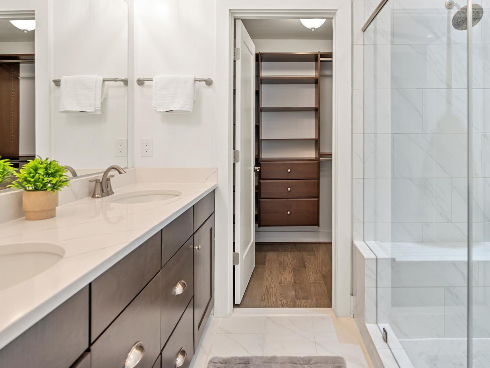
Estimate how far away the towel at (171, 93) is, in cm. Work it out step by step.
Edge pixels: (152, 92), (194, 92)
Actual size ≈ 27.7 cm
Size in the image = 194 - 152 = 42 px
Focal length ≈ 320 px
Depth = focal length * actual size / size in the image = 320 * 27.7 / 42 = 211.0 cm
